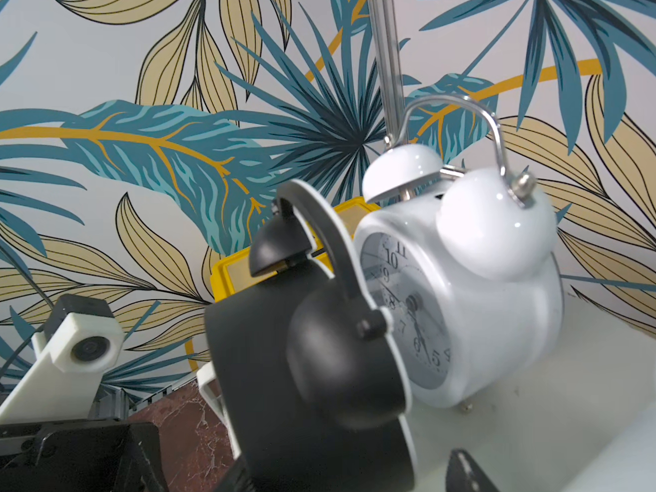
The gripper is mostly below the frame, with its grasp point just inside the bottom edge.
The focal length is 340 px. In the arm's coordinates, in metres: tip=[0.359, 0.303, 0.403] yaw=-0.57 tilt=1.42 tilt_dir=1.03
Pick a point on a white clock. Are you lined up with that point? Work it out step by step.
White clock: pixel (457, 263)
Where the gripper would land if lowered vertically: (352, 467)
Error right in the image ≈ 0.038 m
Error up in the image ≈ 0.039 m
Image right, in the arm's axes = (cos(yaw), sin(yaw)) = (cos(-0.57), sin(-0.57)) = (0.842, -0.540)
Image up, in the arm's axes = (-sin(yaw), cos(yaw)) = (0.540, 0.842)
Move = error right × image right + error up × image up = 0.038 × (0.842, -0.540) + 0.039 × (0.540, 0.842) = (0.053, 0.012) m
New position = tip + move = (0.359, 0.303) + (0.053, 0.012) = (0.412, 0.315) m
Length of the move = √(0.053² + 0.012²) = 0.054 m
Lined up (within 0.02 m)? 0.054 ≥ 0.02, so no
